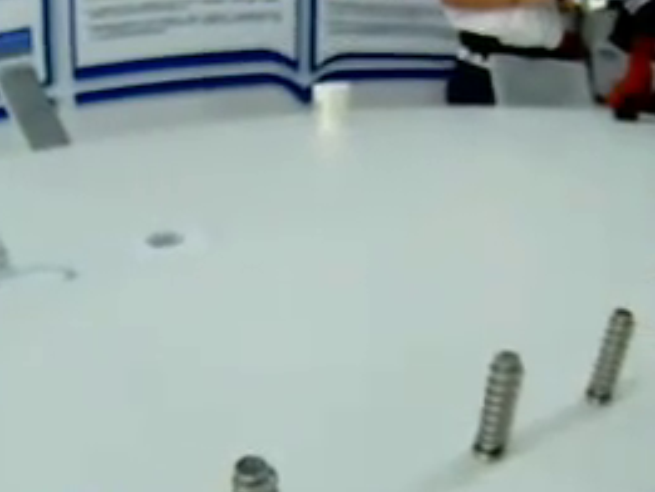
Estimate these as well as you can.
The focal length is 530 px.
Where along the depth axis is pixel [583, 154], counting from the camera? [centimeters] about 87 centimeters
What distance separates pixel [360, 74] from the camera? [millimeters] about 2427 millimeters
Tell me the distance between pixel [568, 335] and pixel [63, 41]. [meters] about 2.08 meters
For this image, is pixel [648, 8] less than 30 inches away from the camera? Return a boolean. false
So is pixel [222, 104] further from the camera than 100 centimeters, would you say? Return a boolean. true
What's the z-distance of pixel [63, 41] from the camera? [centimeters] about 179 centimeters
